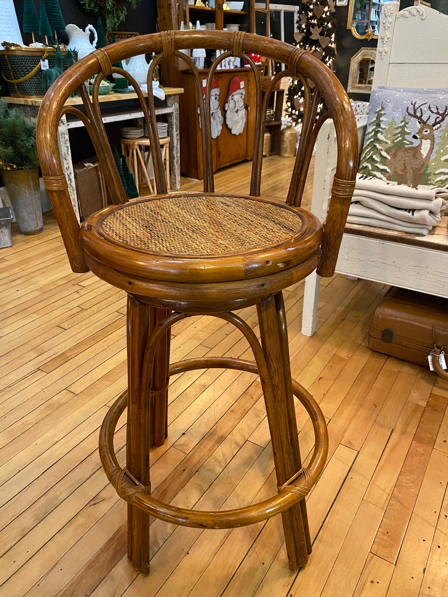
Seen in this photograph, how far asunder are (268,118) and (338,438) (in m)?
4.42

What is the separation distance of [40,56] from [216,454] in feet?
8.34

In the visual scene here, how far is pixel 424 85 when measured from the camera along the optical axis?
1.78 meters

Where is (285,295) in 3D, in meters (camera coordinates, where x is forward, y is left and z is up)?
(2.18, -0.30, 0.02)

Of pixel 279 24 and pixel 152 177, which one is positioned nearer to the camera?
pixel 152 177

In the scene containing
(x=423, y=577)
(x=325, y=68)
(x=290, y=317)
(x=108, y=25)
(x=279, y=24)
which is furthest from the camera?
(x=279, y=24)

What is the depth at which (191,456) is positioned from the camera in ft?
4.17

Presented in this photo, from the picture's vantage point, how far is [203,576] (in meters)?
0.97

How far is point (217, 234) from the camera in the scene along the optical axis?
75 centimetres

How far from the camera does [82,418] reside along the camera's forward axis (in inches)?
54.6

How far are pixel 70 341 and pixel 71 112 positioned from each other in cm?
113

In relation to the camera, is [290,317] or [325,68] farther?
[290,317]

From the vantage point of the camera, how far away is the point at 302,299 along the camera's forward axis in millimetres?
2135

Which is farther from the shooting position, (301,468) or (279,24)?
(279,24)

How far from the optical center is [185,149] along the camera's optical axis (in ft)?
13.2

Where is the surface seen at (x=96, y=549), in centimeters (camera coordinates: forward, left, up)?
(102, 29, -58)

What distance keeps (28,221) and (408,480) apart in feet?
8.20

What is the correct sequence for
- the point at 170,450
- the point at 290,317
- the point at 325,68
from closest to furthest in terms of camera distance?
1. the point at 325,68
2. the point at 170,450
3. the point at 290,317

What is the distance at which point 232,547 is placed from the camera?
104cm

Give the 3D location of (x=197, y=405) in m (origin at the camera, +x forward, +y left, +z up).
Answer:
(1.46, 0.09, -0.35)

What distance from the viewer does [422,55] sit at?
5.72 ft

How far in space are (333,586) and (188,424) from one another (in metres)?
0.60

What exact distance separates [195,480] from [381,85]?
5.60 feet
